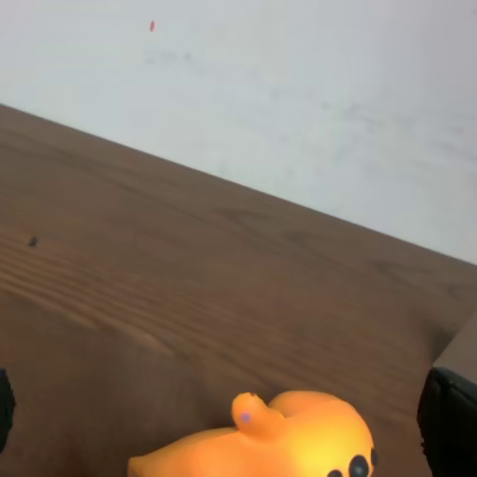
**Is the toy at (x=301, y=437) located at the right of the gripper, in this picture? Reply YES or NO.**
YES.

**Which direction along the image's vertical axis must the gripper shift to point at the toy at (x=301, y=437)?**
down

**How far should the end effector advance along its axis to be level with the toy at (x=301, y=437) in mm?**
76

